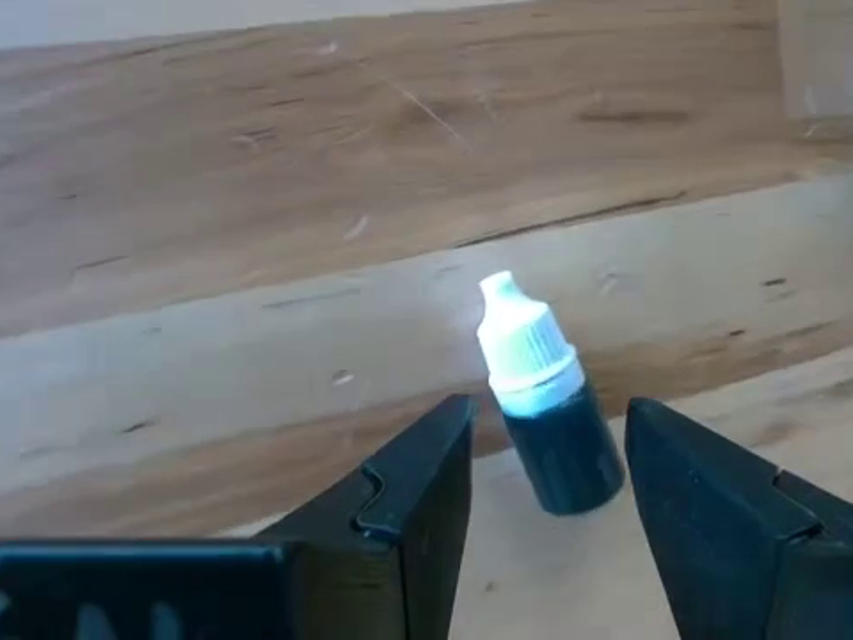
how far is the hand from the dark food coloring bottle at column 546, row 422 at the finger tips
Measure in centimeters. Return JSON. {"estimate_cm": 0.3}
